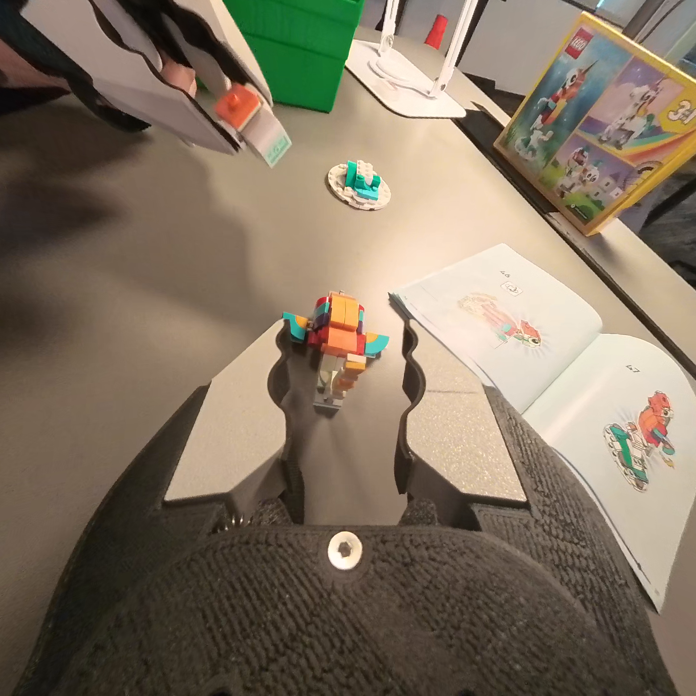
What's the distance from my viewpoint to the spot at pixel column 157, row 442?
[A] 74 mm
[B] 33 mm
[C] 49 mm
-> [A] 74 mm
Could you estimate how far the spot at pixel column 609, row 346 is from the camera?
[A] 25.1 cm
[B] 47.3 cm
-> [A] 25.1 cm
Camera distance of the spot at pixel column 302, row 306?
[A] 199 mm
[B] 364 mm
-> [A] 199 mm
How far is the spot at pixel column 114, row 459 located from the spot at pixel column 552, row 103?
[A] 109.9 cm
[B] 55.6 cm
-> [B] 55.6 cm
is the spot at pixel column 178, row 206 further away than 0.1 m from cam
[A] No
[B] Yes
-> [B] Yes
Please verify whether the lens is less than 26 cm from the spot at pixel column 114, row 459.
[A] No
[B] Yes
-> [B] Yes
